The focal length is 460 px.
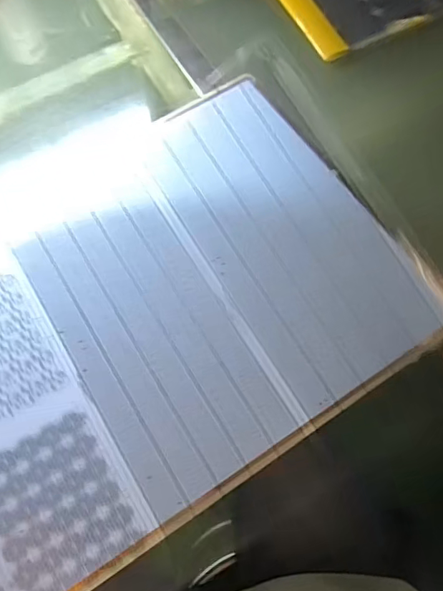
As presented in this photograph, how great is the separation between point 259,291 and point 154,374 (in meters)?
0.112

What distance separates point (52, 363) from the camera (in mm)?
387

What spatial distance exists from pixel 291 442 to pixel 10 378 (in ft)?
0.782

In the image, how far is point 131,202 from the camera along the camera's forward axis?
0.429m

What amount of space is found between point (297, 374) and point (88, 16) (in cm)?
46.5

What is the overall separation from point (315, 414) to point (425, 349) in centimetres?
10.4

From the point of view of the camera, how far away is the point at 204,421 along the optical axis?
364 millimetres

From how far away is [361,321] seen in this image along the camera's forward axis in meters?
0.383

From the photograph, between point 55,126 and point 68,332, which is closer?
point 68,332

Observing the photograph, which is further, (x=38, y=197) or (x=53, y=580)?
(x=38, y=197)

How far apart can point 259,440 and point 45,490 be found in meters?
0.171

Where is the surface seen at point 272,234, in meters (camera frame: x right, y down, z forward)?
(0.043, -0.050, 0.401)

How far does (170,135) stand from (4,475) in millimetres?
318

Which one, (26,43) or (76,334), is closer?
(76,334)

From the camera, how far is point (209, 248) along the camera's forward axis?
1.347 feet

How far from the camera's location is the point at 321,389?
37.1cm

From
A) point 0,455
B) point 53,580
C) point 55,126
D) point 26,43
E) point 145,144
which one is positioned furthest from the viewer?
point 26,43

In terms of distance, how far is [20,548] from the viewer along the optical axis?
1.075 feet

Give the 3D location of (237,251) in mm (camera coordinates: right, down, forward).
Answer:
(14, -37, 406)

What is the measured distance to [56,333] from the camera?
396mm

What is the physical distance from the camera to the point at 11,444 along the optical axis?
1.175 ft

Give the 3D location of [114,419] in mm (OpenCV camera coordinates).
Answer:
(-86, 100, 364)

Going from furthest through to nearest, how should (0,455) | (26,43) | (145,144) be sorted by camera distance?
(26,43), (145,144), (0,455)
